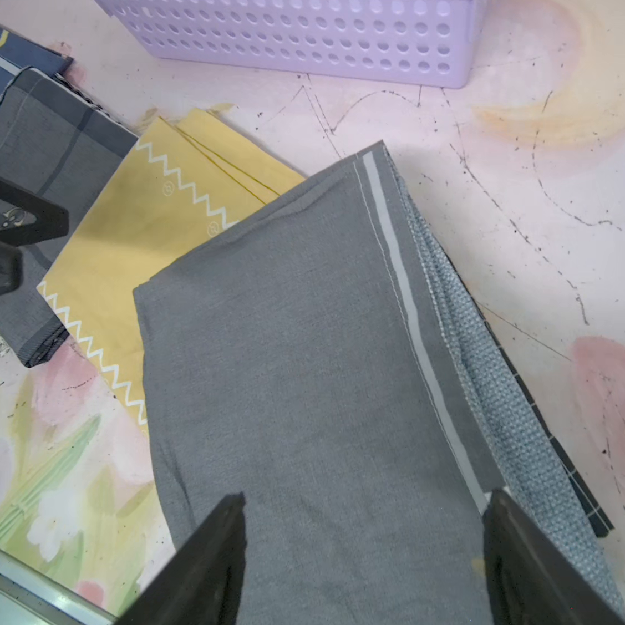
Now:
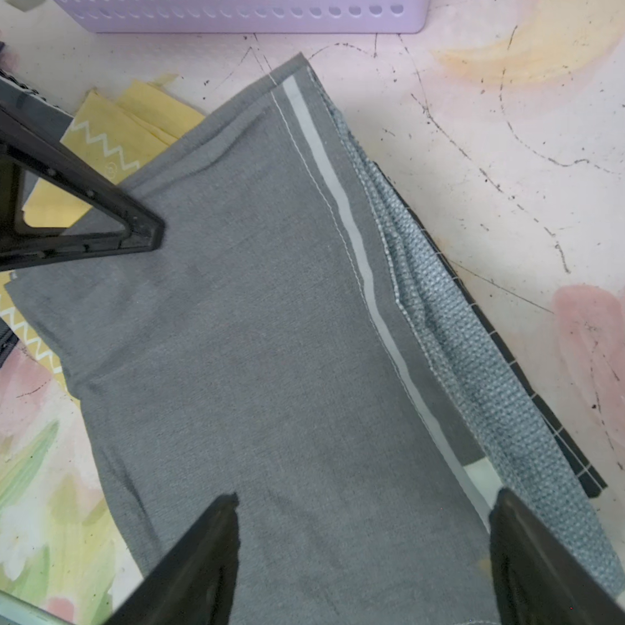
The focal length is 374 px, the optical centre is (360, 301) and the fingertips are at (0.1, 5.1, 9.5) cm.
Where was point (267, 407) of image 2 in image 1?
[304, 423]
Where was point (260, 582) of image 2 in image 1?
[287, 582]
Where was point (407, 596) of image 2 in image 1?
[421, 612]
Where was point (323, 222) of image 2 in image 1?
[375, 263]
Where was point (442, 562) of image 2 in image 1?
[457, 582]
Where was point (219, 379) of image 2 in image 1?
[263, 392]
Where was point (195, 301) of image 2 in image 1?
[254, 319]
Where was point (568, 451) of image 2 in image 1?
[580, 492]
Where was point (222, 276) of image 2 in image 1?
[281, 299]
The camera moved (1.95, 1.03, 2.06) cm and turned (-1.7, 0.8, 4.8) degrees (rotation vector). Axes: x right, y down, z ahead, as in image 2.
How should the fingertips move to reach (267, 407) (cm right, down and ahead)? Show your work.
Match in image 1: (304, 423)
Lens distortion: small
Corrected for the turn = (304, 423) rotated by (1.7, -0.8, -4.8) degrees = (309, 416)
Disparity in x = 309 − 267 = 42 px
Pixels from centre = 309 − 360 = -51 px
Depth = (focal length × move right − pixels from centre × move ahead) / disparity = (374 × 1.95 − (-51) × 2.06) / 42 = (729.3 − (-105.06)) / 42 = 834.36 / 42 = 19.9 cm
Right of the camera ≈ -4.9 cm
Down from the camera ≈ 5.3 cm
From the fingertips = (right, down, depth) − fingertips = (-4.9, 5.3, 19.9) − (0.1, 5.1, 9.5) = (-5.0, 0.2, 10.4) cm
Between the fingers? no
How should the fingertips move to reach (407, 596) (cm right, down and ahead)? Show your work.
Match in image 1: (421, 612)
Lens distortion: small
Corrected for the turn = (421, 612) rotated by (1.7, -0.8, -4.8) degrees = (439, 587)
Disparity in x = 439 − 407 = 32 px
Pixels from centre = 439 − 360 = 79 px
Depth = (focal length × move right − pixels from centre × move ahead) / disparity = (374 × 1.95 − 79 × 2.06) / 32 = (729.3 − 162.74) / 32 = 566.56 / 32 = 17.7 cm
Right of the camera ≈ 2.2 cm
Down from the camera ≈ 13.1 cm
From the fingertips = (right, down, depth) − fingertips = (2.2, 13.1, 17.7) − (0.1, 5.1, 9.5) = (2.1, 8.0, 8.2) cm
Between the fingers? no
